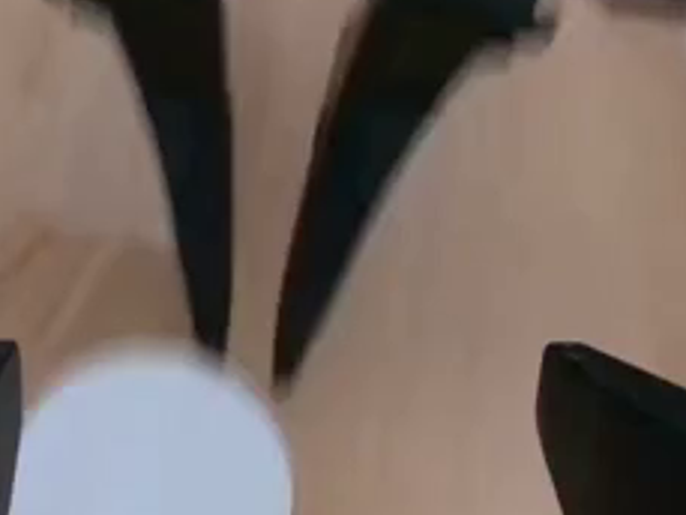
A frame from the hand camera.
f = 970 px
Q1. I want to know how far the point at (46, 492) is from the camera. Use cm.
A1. Roughly 13.8cm from the viewpoint.

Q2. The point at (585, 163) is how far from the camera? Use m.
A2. Looks like 0.270m.

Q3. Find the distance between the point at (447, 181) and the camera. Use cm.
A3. It's about 25.9cm away.

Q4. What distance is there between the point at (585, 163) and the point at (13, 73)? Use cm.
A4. They're about 15.5cm apart.

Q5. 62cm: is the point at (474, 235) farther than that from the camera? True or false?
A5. false

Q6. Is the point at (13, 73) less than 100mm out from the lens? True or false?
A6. false

